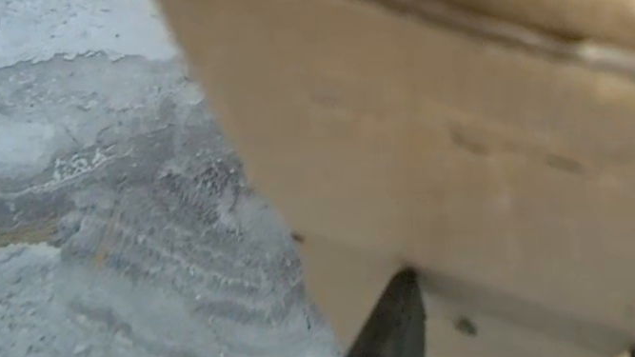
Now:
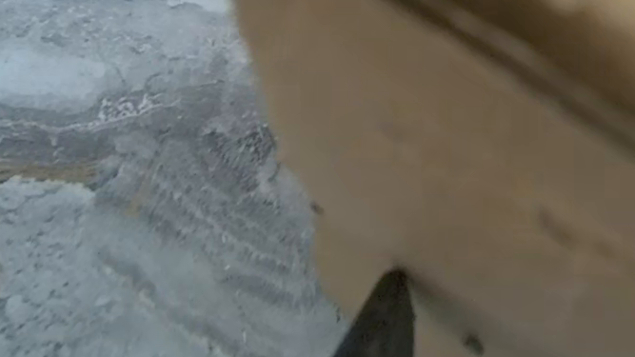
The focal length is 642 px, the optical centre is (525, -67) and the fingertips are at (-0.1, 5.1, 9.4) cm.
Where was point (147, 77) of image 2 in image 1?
[97, 132]
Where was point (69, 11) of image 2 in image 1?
[10, 80]
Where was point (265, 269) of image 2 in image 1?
[234, 293]
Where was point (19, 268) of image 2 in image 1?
out of view
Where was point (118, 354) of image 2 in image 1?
out of view
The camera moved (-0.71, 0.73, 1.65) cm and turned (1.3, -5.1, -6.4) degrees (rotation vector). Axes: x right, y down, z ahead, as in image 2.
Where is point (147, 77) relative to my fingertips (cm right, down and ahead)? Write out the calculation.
Same point in image 1: (97, 132)
Lens distortion: small, but non-square pixels can throw off triangulation
Estimated depth ≈ 17.3 cm
Right of the camera ≈ -10.2 cm
Down from the camera ≈ 3.6 cm
Offset = (right, down, depth) − fingertips = (-10.2, 3.6, 17.3) − (-0.1, 5.1, 9.4) = (-10.1, -1.5, 7.9) cm
If I closed now, would that point be between the fingertips? no
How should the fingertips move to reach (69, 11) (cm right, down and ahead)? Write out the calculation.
Same point in image 1: (10, 80)
Lens distortion: small, but non-square pixels can throw off triangulation
Estimated depth ≈ 17.6 cm
Right of the camera = (x − centre x) × depth ÷ focal length = (69 − 525) × 17.6 ÷ 642 = -12.5 cm
Down from the camera = (y − centre y) × depth ÷ focal length = (11 − (-67)) × 17.6 ÷ 642 = 2.1 cm
Offset = (right, down, depth) − fingertips = (-12.5, 2.1, 17.6) − (-0.1, 5.1, 9.4) = (-12.4, -3.0, 8.2) cm
If I closed now, would that point be between the fingertips? no
